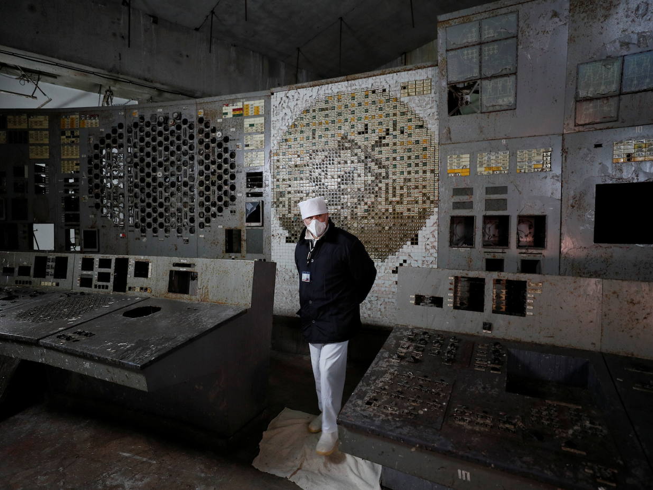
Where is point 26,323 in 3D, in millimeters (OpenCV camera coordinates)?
(-1735, 452, 2019)

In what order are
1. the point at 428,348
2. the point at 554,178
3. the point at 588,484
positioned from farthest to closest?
1. the point at 554,178
2. the point at 428,348
3. the point at 588,484

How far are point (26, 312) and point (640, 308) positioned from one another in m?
3.29

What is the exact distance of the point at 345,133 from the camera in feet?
10.9

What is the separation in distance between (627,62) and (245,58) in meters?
4.69

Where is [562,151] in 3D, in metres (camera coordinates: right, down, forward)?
(1.73, -0.69, 2.53)

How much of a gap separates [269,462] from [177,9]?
16.6 feet

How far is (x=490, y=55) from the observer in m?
2.66

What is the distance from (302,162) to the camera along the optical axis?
11.5ft

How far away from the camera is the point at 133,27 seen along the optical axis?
430cm

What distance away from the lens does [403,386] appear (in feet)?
4.09

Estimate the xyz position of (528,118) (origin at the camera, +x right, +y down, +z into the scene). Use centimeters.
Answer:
(152, -95, 260)

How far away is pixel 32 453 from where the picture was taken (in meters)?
2.13

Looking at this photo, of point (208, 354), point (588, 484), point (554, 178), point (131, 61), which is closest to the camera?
point (588, 484)

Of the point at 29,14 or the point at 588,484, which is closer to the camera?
the point at 588,484

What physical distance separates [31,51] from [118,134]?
1.13 metres

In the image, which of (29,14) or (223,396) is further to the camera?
(29,14)

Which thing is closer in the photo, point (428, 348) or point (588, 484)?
point (588, 484)

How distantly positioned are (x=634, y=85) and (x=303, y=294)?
2.64 meters

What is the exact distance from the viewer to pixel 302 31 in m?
5.01

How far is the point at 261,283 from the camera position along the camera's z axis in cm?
226

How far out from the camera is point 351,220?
3.32 meters

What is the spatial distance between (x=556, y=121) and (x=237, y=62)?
443 cm
